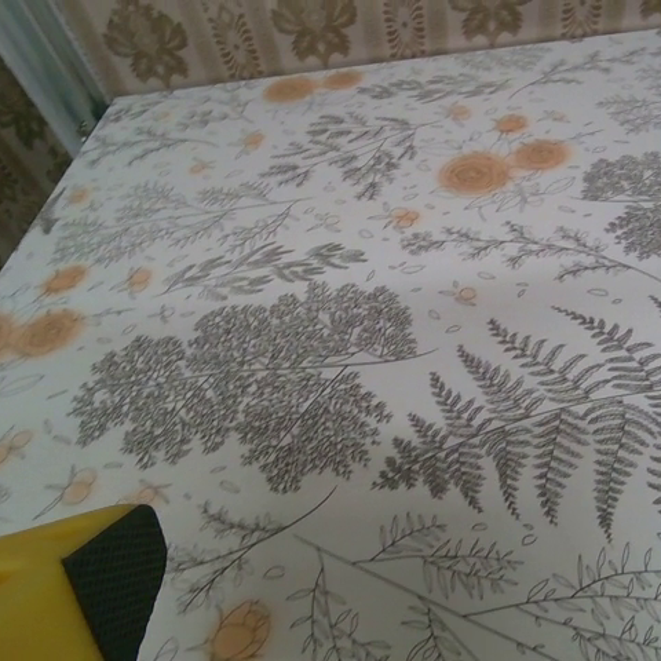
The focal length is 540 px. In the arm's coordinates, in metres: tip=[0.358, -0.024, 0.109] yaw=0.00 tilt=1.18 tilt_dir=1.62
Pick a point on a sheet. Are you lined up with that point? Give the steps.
Sheet: pixel (423, 333)
Spot straight below the gripper: (453, 644)
Gap right in the image: about -0.007 m
Gap up in the image: about 0.123 m
Image right, in the arm's axes = (cos(yaw), sin(yaw)) = (cos(0.00), sin(0.00)) = (1.000, 0.000)
Image up, in the arm's axes = (-sin(yaw), cos(yaw)) = (0.000, 1.000)
Move = gap right * image right + gap up * image up = -0.007 * (1.000, 0.000) + 0.123 * (0.000, 1.000) = (-0.007, 0.123) m
Goal = tip + move = (0.358, -0.024) + (-0.007, 0.123) = (0.351, 0.099) m
Distance to move = sqrt((-0.007)^2 + 0.123^2) = 0.123 m
Lined up (within 0.02 m)? 0.123 >= 0.02, so no
